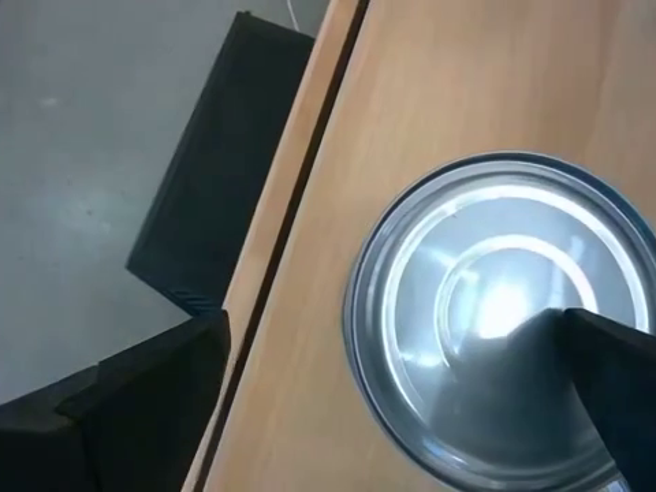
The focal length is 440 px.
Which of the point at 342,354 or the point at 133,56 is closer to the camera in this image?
the point at 342,354

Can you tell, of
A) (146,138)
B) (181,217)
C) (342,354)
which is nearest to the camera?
(342,354)

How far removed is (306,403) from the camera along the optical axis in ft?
0.524

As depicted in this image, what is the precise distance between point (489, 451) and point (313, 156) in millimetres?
122

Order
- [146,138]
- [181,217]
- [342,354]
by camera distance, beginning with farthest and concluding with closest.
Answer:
[146,138]
[181,217]
[342,354]

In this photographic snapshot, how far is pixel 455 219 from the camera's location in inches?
4.11

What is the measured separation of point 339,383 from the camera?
6.33 inches

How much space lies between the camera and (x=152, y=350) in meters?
0.082

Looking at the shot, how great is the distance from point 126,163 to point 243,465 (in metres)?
1.173

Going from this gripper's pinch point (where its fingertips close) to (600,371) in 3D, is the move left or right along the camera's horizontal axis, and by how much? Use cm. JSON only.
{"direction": "right", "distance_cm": 3.9}

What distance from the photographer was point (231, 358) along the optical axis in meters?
0.165

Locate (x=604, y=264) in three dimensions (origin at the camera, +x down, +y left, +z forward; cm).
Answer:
(0.4, -6.7, 10.3)

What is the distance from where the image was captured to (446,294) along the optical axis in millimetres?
102

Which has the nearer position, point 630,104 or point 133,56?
point 630,104

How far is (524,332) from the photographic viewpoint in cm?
10.1

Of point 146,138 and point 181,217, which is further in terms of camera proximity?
point 146,138

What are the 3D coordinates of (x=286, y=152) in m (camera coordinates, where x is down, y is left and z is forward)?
(-0.038, 0.017, 0.181)

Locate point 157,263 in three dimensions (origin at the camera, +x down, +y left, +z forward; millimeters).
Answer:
(25, 250, 670)

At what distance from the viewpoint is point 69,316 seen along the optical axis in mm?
1123

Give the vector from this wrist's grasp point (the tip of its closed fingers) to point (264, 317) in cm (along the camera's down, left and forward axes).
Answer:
(0.6, 4.1, 5.6)

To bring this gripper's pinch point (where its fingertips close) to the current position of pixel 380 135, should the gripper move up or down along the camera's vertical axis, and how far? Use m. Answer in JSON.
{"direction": "up", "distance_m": 0.063}

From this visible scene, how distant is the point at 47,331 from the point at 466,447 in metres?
1.255

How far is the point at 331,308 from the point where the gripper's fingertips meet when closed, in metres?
0.058

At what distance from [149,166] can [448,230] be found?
1.200 m

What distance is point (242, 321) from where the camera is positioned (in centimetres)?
16.8

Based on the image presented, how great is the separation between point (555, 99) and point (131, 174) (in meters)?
1.172

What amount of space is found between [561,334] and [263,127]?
0.648m
